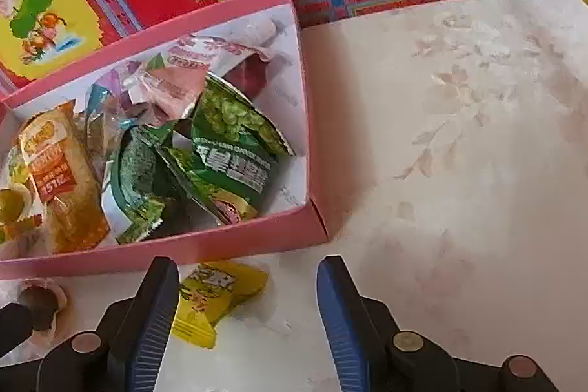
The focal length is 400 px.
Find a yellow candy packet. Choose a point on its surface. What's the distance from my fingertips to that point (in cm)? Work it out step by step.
Where the fingertips would meet: pixel (254, 272), depth ~ 12.9 cm
Yellow candy packet: pixel (214, 299), depth ~ 14.0 cm
Ahead = object depth - fingertip depth = 14.0 - 12.9 = 1.1 cm
Right of the fingertips ~ -1.4 cm
Down from the fingertips ~ 1.4 cm
Total distance = sqrt(ahead**2 + right**2 + down**2) = sqrt(1.1**2 + (-1.4)**2 + 1.4**2) = 2.3 cm
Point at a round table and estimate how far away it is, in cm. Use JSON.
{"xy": [508, 183], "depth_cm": 13.9}
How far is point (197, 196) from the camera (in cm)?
17.2
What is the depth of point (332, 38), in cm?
24.1
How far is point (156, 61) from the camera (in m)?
0.230
